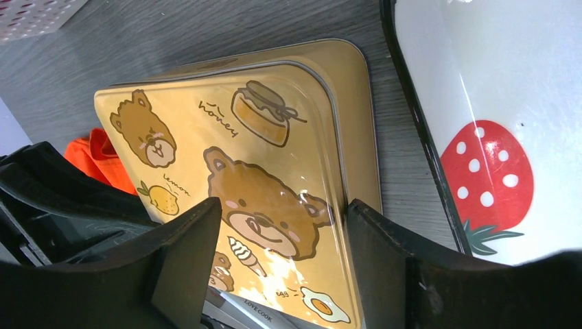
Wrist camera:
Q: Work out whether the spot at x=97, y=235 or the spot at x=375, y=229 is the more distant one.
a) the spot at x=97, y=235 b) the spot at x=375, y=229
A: a) the spot at x=97, y=235
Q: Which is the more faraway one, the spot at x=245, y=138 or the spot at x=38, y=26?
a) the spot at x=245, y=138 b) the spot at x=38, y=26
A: b) the spot at x=38, y=26
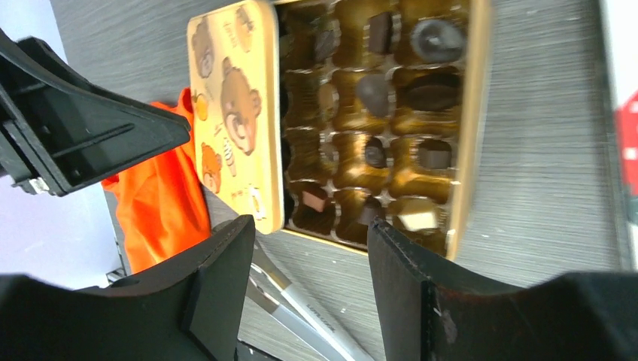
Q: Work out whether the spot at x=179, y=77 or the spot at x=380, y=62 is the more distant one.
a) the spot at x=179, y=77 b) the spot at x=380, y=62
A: a) the spot at x=179, y=77
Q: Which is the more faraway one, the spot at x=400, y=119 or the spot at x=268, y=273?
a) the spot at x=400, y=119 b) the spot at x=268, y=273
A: b) the spot at x=268, y=273
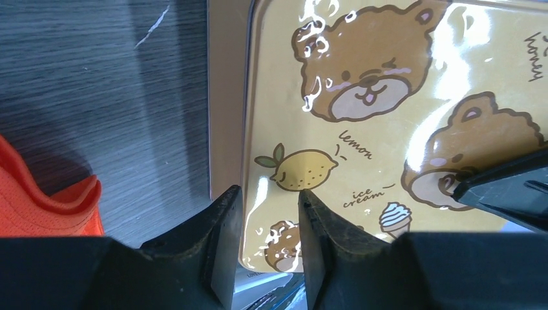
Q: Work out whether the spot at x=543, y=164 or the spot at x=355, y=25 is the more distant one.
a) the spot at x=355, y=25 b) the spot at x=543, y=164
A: b) the spot at x=543, y=164
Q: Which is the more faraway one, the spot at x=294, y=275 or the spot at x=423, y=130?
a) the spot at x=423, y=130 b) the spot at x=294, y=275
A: b) the spot at x=294, y=275
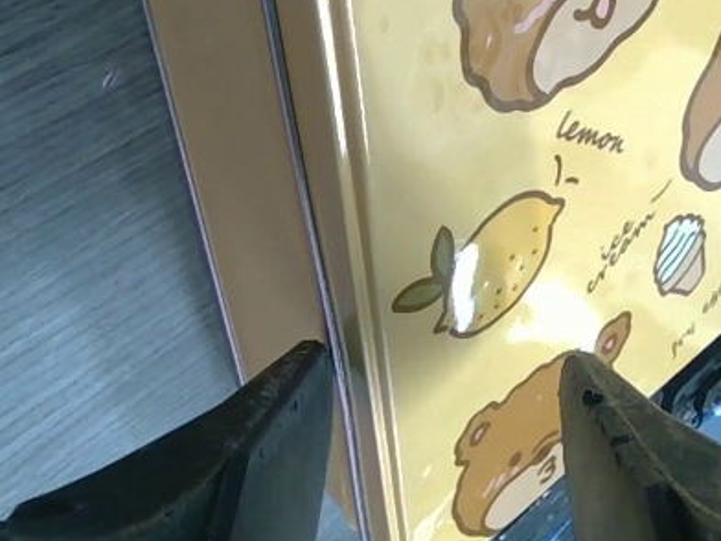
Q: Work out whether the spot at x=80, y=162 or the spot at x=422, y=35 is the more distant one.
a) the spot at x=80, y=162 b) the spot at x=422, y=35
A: a) the spot at x=80, y=162
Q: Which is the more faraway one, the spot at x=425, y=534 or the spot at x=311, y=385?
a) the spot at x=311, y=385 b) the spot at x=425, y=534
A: b) the spot at x=425, y=534
